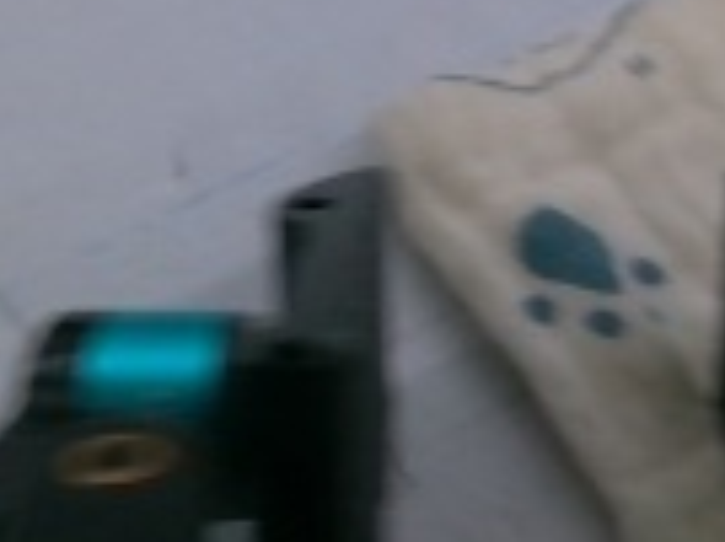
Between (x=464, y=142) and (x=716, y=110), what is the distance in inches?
1.01

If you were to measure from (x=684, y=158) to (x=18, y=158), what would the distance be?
68 mm

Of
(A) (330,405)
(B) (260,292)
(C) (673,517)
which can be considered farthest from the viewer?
(B) (260,292)

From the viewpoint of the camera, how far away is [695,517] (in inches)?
3.63

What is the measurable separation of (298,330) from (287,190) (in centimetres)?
5.2

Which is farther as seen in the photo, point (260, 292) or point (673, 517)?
point (260, 292)

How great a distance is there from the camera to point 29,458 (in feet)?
0.230

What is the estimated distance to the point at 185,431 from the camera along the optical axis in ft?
0.227

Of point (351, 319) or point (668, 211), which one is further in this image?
point (668, 211)

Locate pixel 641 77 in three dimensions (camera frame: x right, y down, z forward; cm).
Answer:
(2.8, -1.9, 11.4)

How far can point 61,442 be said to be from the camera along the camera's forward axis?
7.0 cm

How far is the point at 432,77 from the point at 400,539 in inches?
2.05

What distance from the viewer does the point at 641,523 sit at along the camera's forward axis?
3.86 inches

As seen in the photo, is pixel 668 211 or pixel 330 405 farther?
pixel 668 211

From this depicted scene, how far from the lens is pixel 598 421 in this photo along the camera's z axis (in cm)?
9.6

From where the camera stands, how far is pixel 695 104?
11.2cm

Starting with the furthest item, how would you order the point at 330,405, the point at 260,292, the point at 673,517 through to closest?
the point at 260,292, the point at 673,517, the point at 330,405

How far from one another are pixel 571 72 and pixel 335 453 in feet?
0.190

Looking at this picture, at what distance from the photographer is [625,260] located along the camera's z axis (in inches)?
3.93

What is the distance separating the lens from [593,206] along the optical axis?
0.103 meters

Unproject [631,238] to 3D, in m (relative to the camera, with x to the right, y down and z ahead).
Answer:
(0.024, -0.003, 0.101)

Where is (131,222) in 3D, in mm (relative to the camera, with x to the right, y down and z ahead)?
(-23, -5, 121)
